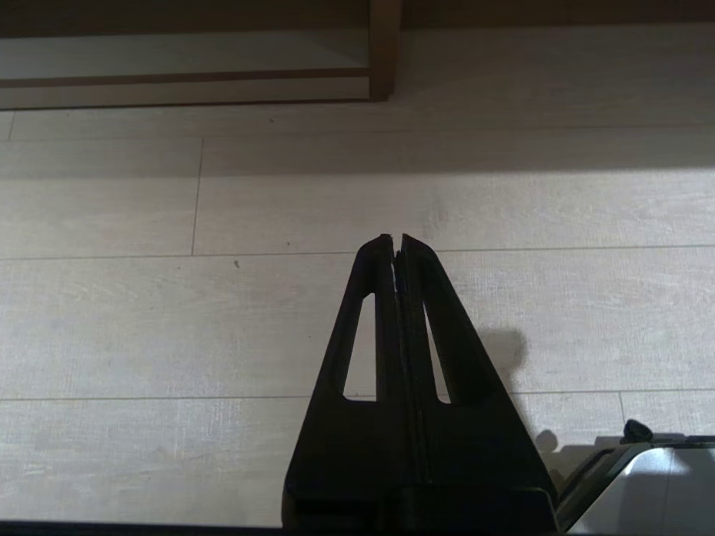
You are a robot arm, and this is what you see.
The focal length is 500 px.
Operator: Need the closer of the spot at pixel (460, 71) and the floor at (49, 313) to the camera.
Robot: The floor at (49, 313)
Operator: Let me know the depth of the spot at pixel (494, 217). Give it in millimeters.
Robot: 720 mm
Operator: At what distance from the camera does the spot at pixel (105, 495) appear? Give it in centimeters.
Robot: 61.0 cm
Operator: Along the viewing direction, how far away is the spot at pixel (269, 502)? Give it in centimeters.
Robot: 60.5 cm
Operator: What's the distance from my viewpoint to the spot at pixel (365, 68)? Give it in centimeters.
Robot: 71.3 cm
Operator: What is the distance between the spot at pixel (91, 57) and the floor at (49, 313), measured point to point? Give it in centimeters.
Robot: 37.4 cm
